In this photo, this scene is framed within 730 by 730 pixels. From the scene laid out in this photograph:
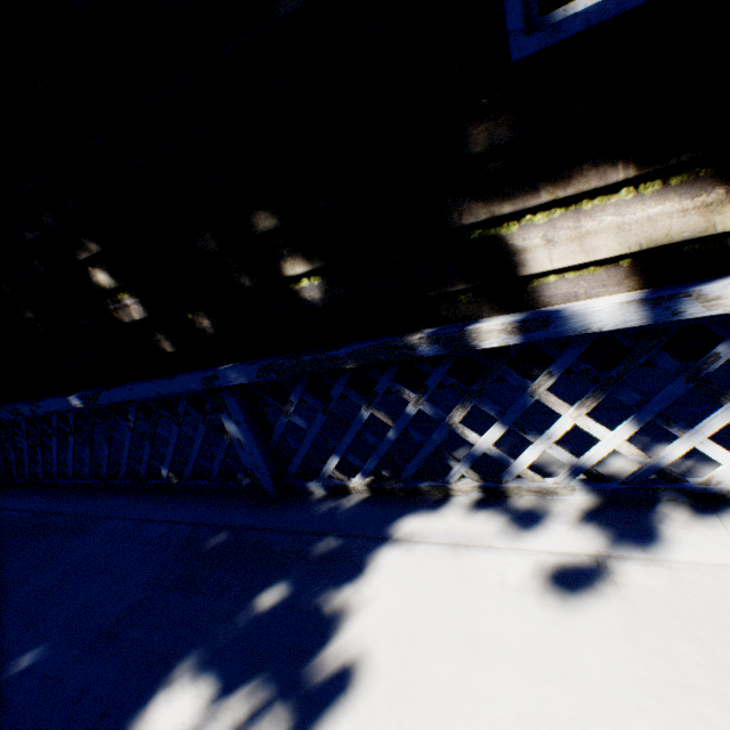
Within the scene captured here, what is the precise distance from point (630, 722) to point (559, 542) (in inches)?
26.5

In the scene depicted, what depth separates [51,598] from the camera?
2.37 metres

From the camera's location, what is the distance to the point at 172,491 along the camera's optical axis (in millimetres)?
3246

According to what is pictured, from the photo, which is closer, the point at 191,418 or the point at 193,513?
the point at 193,513

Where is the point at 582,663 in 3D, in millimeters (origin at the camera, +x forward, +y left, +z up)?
(1264, -752, -1033)

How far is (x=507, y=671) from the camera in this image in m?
1.30

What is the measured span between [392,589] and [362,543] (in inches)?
14.0

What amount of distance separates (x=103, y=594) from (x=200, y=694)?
3.88ft

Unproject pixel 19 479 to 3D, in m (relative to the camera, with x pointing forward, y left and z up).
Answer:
(4.45, 4.20, -1.40)

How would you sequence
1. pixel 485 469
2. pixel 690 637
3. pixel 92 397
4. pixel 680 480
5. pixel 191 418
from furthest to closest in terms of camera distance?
pixel 191 418 → pixel 92 397 → pixel 485 469 → pixel 680 480 → pixel 690 637

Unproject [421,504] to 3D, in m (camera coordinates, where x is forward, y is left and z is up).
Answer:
(2.20, -0.34, -0.84)

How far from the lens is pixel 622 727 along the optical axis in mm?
1093

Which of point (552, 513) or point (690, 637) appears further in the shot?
point (552, 513)

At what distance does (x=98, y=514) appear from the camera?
3.23 metres

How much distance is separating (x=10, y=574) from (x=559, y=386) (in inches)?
178

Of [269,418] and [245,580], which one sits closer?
[245,580]

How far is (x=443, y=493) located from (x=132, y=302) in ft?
7.66

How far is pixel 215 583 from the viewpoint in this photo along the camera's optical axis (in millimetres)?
2088

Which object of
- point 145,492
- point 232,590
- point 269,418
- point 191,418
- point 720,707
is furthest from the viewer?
point 191,418

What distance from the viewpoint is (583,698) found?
46.4 inches

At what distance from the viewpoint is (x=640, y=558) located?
1.54 m

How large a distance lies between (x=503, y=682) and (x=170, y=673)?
1.45 meters

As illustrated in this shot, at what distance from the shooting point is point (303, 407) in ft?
13.8
